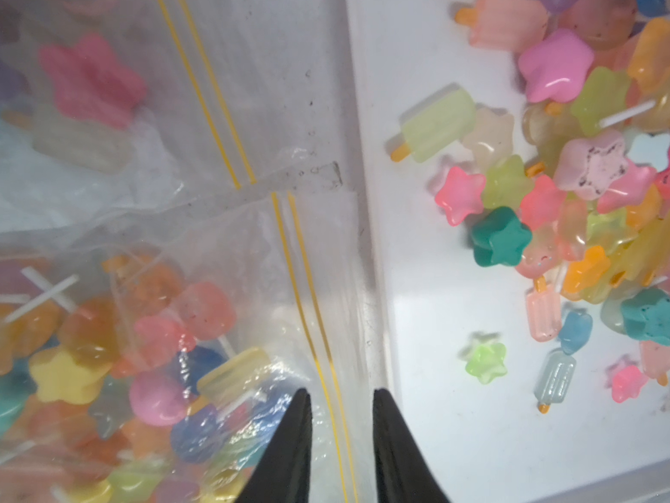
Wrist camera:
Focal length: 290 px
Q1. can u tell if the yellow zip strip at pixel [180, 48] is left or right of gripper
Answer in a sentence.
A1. Relative to the gripper, the yellow zip strip at pixel [180, 48] is on the left.

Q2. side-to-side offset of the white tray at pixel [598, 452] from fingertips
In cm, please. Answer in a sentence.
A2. I need to move sideways to line up with the white tray at pixel [598, 452], and the move is 15.8 cm right.

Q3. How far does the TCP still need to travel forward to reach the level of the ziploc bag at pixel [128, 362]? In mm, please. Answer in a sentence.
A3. The approach depth from the fingertips to the ziploc bag at pixel [128, 362] is about 14 mm.

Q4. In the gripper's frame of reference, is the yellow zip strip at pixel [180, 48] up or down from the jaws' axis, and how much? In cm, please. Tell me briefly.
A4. Shift 9.7 cm up.

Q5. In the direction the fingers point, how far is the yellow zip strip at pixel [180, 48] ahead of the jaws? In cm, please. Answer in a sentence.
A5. Ignoring sideways offset, the yellow zip strip at pixel [180, 48] is ahead of the fingertips along the gripper's axis by 4.3 cm.

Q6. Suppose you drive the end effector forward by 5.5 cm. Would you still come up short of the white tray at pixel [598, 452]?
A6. no

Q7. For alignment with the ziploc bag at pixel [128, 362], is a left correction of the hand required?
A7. yes

